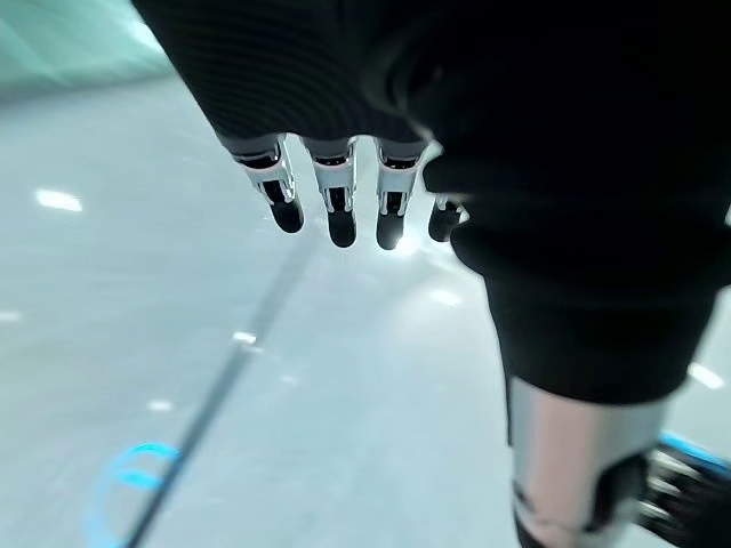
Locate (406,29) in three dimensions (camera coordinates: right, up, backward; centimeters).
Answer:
(0.5, 3.9, -5.3)

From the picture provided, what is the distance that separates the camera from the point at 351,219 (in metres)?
0.181

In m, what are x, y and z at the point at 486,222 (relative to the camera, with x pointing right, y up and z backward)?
(0.019, 0.013, -0.062)

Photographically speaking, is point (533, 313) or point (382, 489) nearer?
point (533, 313)

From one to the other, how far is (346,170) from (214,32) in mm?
83

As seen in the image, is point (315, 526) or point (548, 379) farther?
point (315, 526)

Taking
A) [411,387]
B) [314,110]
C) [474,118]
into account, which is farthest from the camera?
[411,387]

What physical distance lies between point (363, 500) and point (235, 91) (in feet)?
1.200

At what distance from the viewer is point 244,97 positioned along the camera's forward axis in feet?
0.249

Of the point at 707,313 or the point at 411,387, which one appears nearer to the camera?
the point at 707,313

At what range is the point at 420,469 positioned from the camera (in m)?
0.413

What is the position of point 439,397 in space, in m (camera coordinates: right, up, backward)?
(0.086, -0.137, -0.473)

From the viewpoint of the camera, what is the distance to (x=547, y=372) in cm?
6.3

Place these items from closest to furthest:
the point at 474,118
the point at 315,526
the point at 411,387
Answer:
1. the point at 474,118
2. the point at 315,526
3. the point at 411,387

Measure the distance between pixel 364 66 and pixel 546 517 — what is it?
0.308 ft

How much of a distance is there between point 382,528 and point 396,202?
0.323 m

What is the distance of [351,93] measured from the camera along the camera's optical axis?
0.071m

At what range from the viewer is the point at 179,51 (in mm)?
68

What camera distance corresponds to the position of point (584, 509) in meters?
0.071

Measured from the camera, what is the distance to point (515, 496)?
0.084m

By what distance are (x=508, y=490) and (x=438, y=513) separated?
0.487ft

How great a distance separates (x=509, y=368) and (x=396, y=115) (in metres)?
0.056

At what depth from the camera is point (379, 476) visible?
37.5 cm
